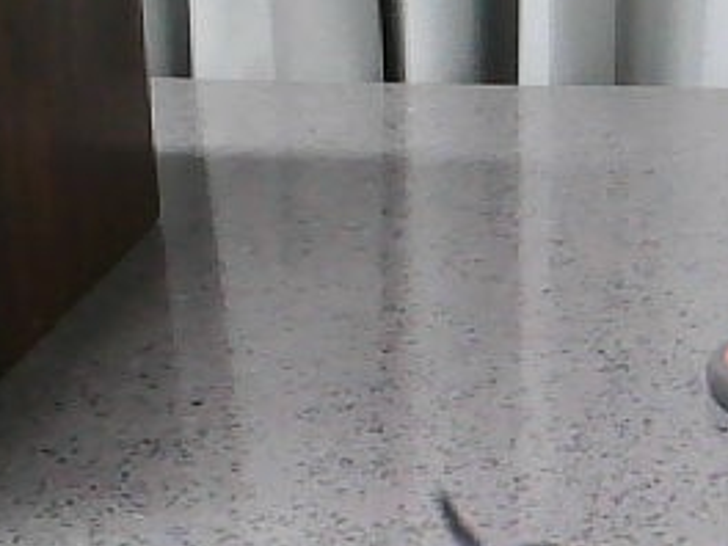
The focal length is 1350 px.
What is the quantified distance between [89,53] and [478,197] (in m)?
0.175

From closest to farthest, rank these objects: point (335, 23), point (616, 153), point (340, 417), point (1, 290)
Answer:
point (340, 417)
point (1, 290)
point (616, 153)
point (335, 23)

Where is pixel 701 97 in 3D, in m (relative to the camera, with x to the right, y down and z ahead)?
(0.179, -0.093, 0.703)

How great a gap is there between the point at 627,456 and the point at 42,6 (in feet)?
0.724

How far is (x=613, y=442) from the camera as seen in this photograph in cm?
35.4

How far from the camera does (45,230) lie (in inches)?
17.01

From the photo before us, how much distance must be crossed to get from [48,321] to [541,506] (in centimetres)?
18.5

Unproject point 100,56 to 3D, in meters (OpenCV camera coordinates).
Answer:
(-0.088, -0.073, 0.469)

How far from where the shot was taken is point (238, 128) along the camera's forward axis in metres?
0.674

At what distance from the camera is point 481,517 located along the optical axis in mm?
322

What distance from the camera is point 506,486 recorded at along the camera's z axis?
0.336 metres

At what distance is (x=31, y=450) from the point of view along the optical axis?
14.37 inches

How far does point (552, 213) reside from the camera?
538 mm

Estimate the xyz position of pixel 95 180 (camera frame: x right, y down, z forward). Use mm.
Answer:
(-90, -31, 469)

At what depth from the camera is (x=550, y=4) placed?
0.729 meters

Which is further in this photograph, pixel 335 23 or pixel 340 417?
pixel 335 23

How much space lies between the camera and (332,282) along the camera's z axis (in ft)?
1.554

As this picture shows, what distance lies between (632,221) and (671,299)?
0.272 ft

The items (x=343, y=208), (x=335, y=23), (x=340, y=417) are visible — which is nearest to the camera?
(x=340, y=417)

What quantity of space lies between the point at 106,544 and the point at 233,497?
0.033m

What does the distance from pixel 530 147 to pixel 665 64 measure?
0.166 metres

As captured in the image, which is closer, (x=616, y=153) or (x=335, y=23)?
(x=616, y=153)
